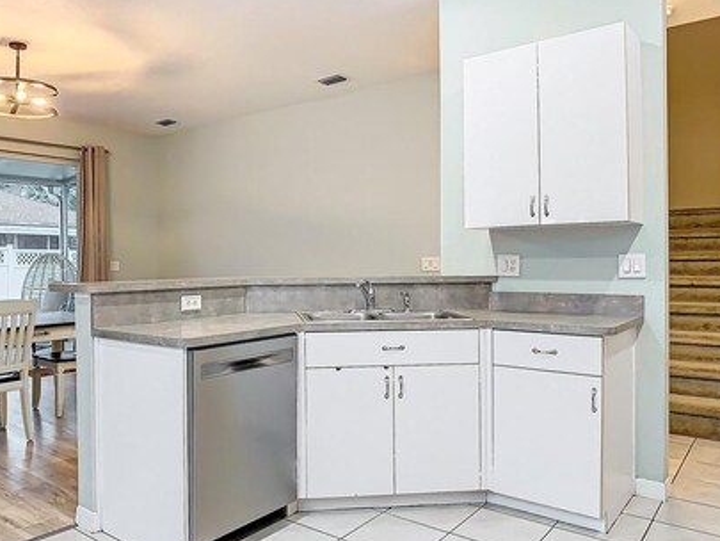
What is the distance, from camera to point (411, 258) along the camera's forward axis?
213 inches

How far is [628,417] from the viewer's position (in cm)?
290

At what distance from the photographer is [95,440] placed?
2.45 meters

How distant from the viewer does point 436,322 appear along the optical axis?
8.95 feet

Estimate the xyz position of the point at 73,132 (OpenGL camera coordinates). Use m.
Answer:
(-3.21, 1.54, -6.43)

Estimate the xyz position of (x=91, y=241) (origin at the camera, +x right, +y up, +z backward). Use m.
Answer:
(-3.01, 0.33, -6.43)

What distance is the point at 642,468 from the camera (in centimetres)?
300

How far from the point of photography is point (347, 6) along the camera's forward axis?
3721 millimetres

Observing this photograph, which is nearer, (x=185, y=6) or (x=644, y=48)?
(x=644, y=48)

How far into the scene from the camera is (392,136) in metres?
5.50

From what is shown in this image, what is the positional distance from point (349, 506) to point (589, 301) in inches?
62.0

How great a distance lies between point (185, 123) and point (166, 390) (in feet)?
17.1

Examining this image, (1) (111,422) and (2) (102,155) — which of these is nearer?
(1) (111,422)

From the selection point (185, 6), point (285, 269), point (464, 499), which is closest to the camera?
point (464, 499)

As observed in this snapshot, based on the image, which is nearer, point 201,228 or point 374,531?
point 374,531

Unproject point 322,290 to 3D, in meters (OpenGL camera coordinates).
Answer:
(-0.20, -0.11, -3.14)

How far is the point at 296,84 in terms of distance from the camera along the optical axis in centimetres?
542

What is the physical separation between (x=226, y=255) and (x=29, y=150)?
2366mm

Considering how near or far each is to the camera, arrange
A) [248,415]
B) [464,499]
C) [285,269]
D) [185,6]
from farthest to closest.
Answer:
1. [285,269]
2. [185,6]
3. [464,499]
4. [248,415]

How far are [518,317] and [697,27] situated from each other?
4.31 meters

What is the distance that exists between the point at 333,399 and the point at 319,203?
3563 millimetres

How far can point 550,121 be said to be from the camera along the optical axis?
2.95m

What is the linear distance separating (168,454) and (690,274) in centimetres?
425
